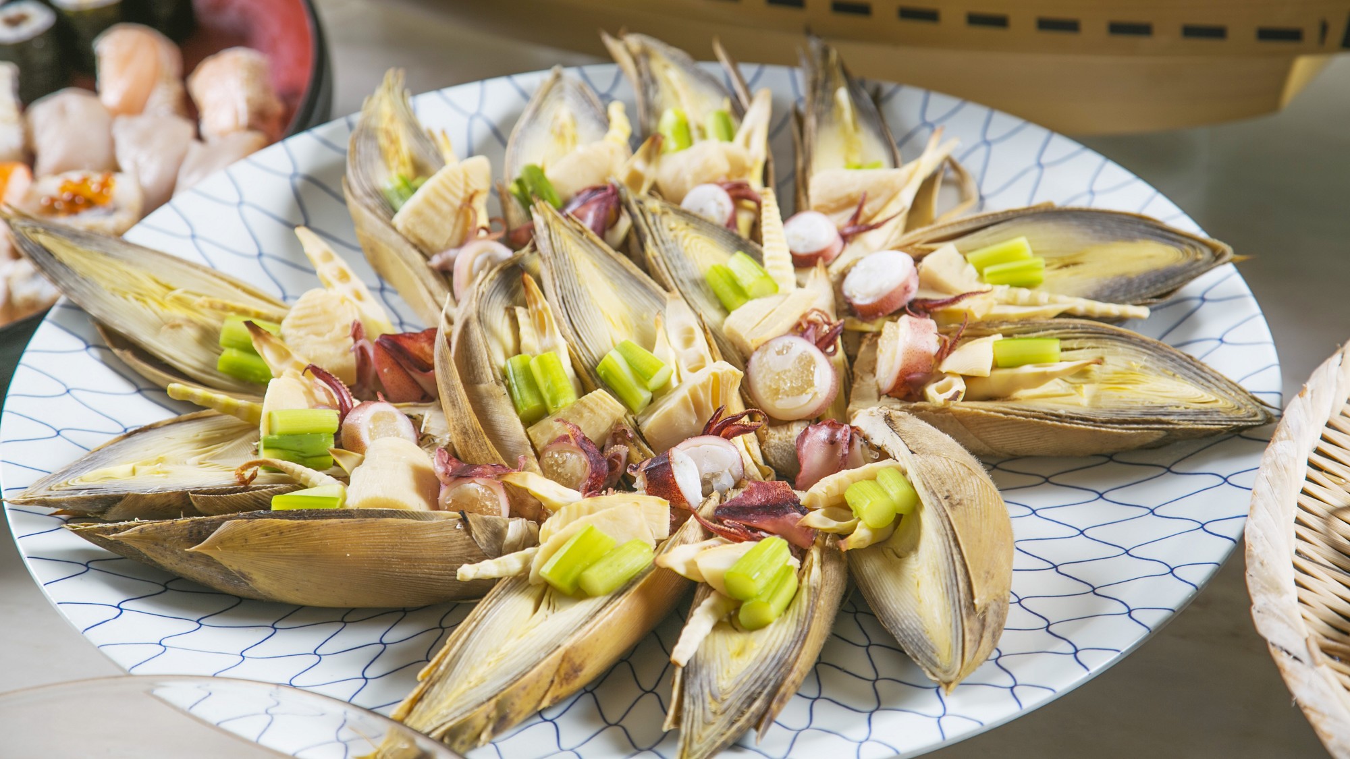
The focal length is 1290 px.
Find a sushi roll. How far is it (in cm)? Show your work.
Location: (85, 200)
Edge pixels: (23, 196), (142, 204)
Apparent size = sqrt((142 - 23)**2 + (204 - 196)**2) = 119 px
Real size ~ 4.8 cm
Depth = focal length * real size / apparent size = 1290 * 4.8 / 119 = 52.0 cm
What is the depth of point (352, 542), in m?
0.34
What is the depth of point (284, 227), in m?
0.47
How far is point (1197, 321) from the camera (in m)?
0.41
